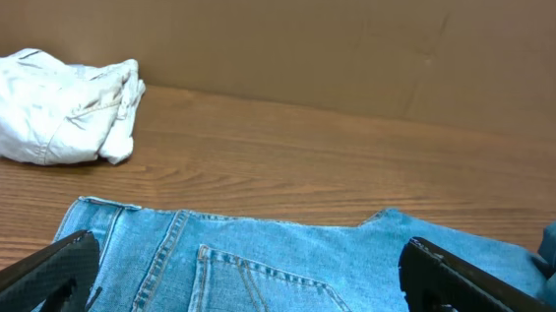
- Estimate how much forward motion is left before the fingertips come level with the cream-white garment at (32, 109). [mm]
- 266 mm
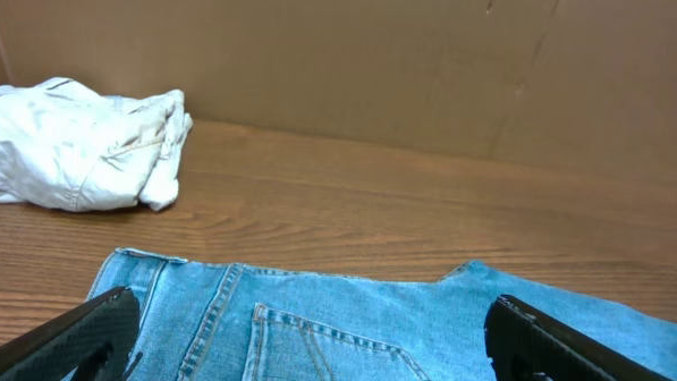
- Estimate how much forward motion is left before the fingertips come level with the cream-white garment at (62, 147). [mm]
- 266 mm
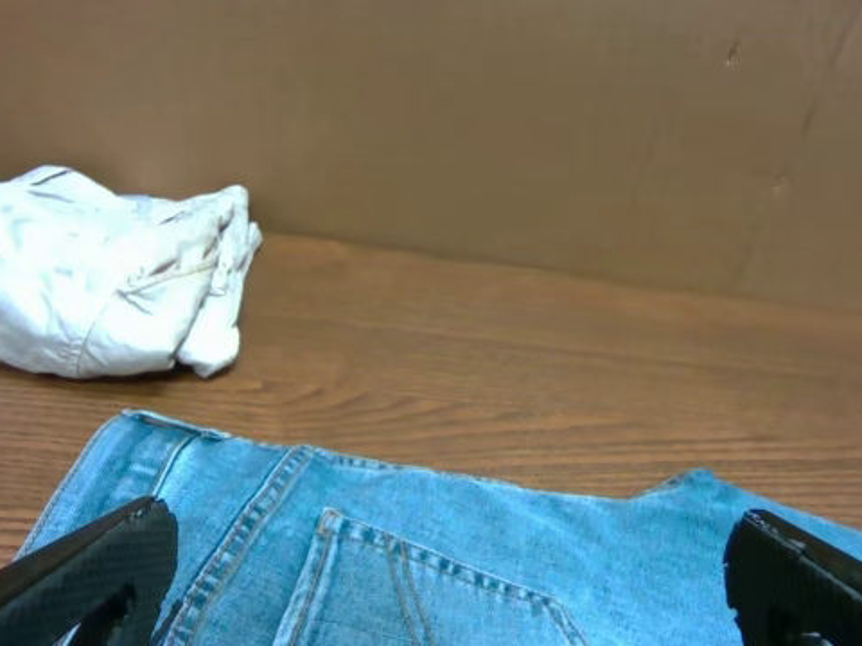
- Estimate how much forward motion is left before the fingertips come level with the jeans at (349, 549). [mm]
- 127 mm
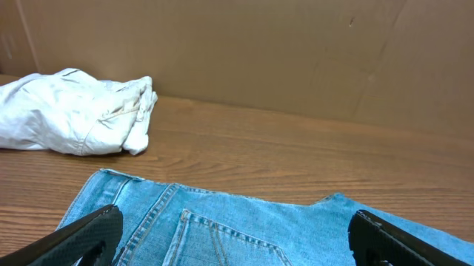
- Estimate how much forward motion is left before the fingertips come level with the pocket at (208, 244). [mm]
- 106 mm
